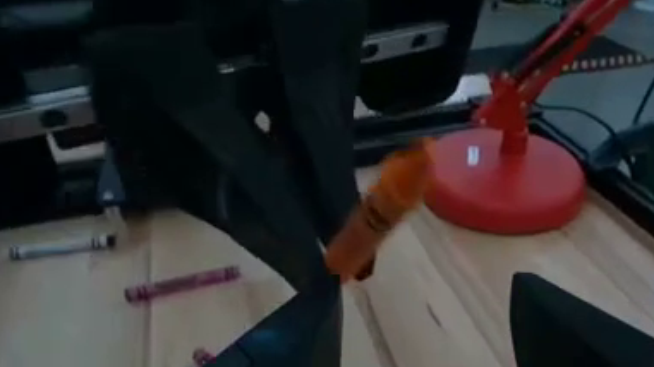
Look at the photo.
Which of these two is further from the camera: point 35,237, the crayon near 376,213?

Point 35,237

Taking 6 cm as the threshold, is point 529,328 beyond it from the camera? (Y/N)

Y

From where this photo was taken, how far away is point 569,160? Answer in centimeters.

Roughly 48.5 cm

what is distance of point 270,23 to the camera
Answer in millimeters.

Roughly 161 mm

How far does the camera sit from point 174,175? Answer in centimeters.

Roughly 16.6 cm

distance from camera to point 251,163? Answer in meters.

Roughly 0.140 m

